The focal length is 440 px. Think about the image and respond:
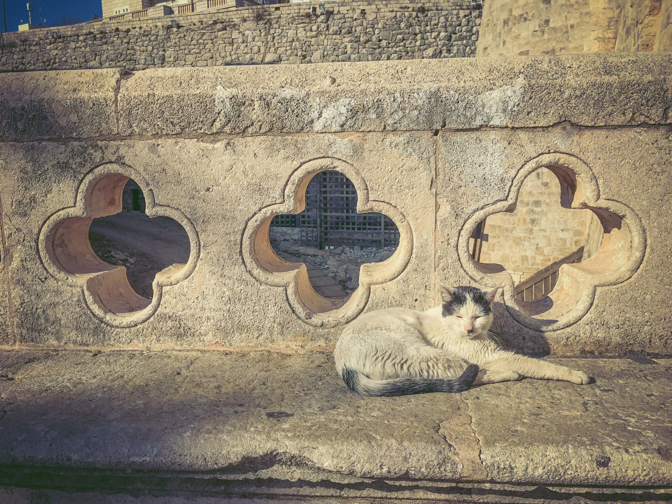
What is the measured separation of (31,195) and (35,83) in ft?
2.28

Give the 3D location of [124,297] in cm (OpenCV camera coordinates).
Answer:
(-154, 33, 322)

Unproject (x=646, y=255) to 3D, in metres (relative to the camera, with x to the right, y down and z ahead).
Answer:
(1.84, 0.02, 2.61)

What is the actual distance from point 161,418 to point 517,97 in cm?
253

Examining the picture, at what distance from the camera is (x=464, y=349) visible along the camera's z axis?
97.4 inches

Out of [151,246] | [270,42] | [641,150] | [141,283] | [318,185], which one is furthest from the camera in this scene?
[270,42]

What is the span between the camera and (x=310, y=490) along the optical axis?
6.42 feet

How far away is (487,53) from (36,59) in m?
18.7

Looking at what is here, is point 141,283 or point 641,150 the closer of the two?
point 641,150

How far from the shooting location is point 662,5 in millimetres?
4527

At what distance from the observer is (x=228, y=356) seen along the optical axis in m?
2.80

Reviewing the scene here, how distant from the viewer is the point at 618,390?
2.26 metres

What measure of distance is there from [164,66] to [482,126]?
19.7 m

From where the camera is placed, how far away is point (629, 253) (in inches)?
106

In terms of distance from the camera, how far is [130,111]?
8.82ft

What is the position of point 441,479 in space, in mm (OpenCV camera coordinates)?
(443, 952, 1844)

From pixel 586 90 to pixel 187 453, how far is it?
108 inches

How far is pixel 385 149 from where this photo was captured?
8.68ft

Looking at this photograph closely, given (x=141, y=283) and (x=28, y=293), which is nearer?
(x=28, y=293)

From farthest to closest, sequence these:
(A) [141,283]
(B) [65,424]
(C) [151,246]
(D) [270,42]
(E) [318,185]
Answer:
(D) [270,42]
(E) [318,185]
(C) [151,246]
(A) [141,283]
(B) [65,424]

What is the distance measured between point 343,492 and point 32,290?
238 cm

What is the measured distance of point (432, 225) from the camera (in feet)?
8.84

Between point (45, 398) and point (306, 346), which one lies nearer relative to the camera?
point (45, 398)
